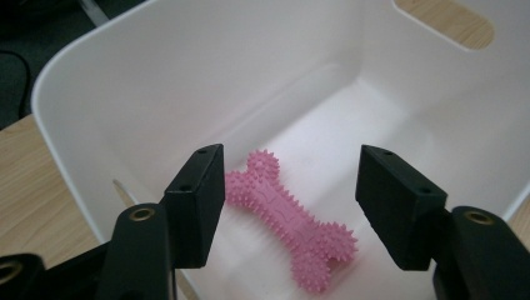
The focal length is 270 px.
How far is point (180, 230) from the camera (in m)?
0.074
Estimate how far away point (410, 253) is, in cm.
7.5
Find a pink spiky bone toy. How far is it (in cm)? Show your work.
Location: (290, 216)
Edges: (234, 170), (335, 267)
Size in pixels = sqrt((335 - 234)^2 + (267 - 170)^2) = 140 px
Real size ≈ 11.4 cm
Depth = focal length * real size / size in pixels = 270 * 11.4 / 140 = 22.0 cm
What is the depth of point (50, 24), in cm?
131.4
